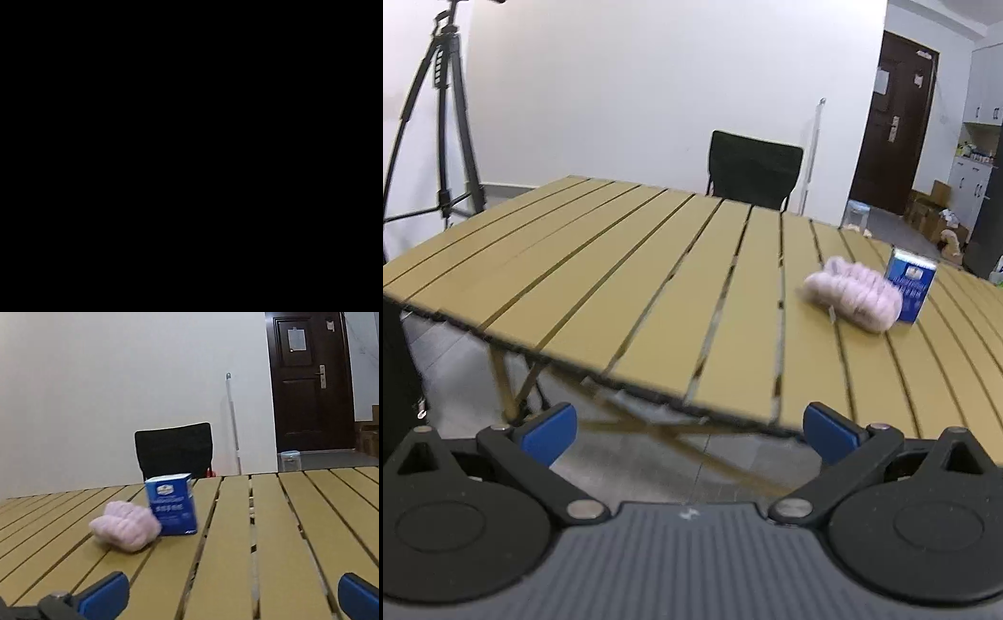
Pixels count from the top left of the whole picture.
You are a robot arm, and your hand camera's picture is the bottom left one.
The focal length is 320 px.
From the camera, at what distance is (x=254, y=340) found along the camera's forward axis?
1.77 m

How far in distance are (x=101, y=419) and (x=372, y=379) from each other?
3.54m

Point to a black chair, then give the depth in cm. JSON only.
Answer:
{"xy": [174, 451], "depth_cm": 147.1}

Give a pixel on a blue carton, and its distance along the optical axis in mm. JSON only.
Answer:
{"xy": [171, 505], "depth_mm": 394}

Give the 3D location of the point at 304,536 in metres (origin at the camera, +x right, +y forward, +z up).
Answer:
(0.132, 0.345, -0.080)

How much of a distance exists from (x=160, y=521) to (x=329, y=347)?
416.9 cm

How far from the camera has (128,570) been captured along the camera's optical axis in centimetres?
32.4

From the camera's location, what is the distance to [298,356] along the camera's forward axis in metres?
3.87

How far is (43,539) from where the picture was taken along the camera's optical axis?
1.503 feet

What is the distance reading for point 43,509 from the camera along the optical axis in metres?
0.67

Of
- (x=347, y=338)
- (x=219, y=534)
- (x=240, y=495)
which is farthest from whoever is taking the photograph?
(x=347, y=338)

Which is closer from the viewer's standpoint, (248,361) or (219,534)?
(219,534)

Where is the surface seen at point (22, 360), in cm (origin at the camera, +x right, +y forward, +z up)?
(-123.4, 203.8, 78.9)

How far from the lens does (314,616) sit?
0.663 feet

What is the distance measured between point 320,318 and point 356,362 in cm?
75.6

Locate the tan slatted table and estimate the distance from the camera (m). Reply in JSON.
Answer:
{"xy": [363, 525], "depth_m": 0.345}

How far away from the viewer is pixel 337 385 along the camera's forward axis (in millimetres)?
3814

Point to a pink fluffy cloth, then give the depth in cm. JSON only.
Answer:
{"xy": [127, 525], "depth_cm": 35.8}

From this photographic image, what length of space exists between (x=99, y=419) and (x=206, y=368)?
2.432ft

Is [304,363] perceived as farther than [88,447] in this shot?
Yes

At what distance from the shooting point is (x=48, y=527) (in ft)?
1.72
